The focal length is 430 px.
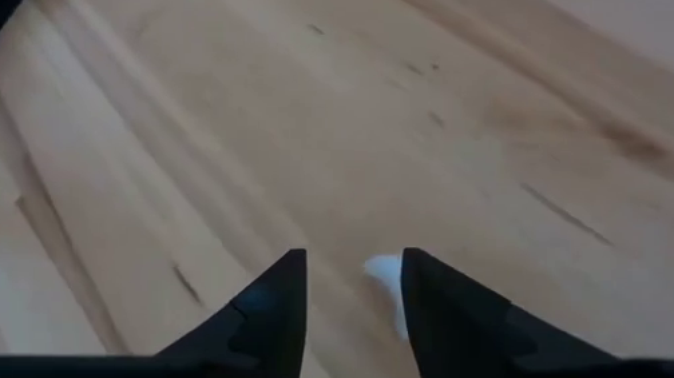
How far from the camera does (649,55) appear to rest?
13.3cm

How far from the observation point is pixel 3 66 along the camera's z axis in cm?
23.7

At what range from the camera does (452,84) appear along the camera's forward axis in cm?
15.1

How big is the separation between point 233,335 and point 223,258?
0.108 m

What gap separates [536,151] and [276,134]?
0.092m

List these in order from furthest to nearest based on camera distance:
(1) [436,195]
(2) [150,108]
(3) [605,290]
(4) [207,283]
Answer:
(2) [150,108]
(4) [207,283]
(1) [436,195]
(3) [605,290]

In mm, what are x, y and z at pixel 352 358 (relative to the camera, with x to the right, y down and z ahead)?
(5, 55, 143)

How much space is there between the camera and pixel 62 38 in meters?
0.225

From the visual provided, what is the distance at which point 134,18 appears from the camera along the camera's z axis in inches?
8.24

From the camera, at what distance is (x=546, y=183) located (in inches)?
5.33

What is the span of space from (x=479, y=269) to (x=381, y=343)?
0.039 metres

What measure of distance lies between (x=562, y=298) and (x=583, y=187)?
33mm

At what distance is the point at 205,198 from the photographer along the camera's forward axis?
17.4 centimetres

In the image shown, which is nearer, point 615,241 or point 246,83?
point 615,241

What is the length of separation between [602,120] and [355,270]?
3.49 inches

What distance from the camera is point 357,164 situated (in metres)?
0.156

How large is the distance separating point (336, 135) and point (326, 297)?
58 millimetres

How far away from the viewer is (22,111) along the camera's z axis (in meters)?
0.224

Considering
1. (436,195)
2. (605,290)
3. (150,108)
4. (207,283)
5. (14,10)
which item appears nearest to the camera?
(605,290)

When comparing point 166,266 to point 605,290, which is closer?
point 605,290

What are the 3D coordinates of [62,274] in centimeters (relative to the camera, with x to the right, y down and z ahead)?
(-12.5, 3.9, 19.1)

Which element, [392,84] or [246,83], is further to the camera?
[246,83]

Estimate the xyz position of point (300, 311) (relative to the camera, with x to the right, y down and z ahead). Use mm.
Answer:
(-7, 24, 86)
